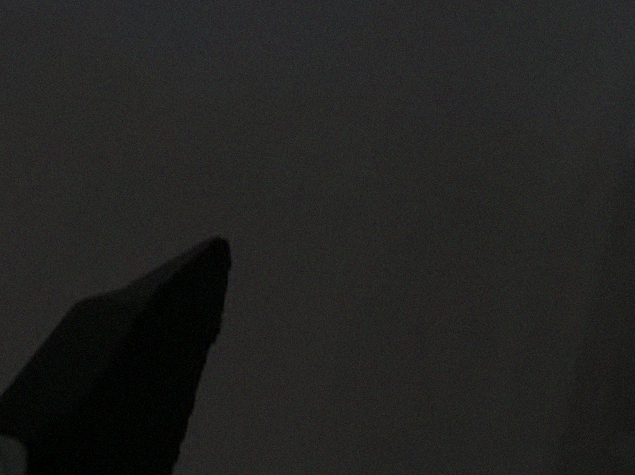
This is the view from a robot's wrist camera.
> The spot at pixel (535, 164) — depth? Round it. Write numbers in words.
forty-four centimetres
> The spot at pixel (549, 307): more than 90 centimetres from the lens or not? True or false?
false
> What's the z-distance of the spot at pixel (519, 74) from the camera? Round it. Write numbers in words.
forty-three centimetres
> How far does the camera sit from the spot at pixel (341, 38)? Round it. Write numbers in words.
forty-six centimetres
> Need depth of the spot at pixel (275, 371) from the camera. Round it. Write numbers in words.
fifty-four centimetres
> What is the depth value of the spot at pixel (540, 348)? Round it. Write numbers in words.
forty-eight centimetres
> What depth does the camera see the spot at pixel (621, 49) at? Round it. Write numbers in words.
forty-one centimetres
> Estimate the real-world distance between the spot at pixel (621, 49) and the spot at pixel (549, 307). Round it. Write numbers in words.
sixteen centimetres
